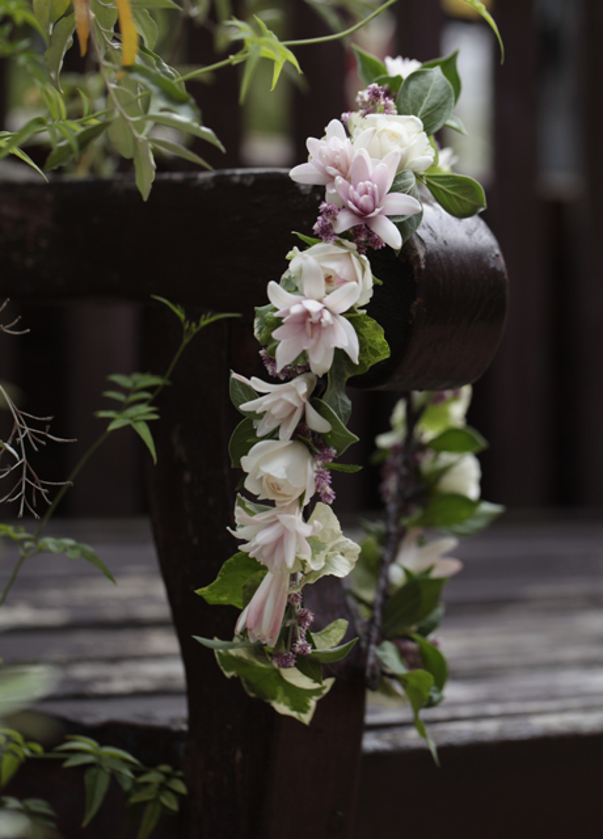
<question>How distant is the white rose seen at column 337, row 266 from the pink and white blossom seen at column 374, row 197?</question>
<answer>Looks like 3.3 cm.</answer>
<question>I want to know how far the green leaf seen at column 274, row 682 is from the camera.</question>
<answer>Looks like 52.5 cm.</answer>
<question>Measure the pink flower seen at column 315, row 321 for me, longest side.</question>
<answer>It's 4.7 cm long.</answer>
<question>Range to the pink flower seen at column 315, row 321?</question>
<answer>Roughly 48.1 cm from the viewpoint.</answer>
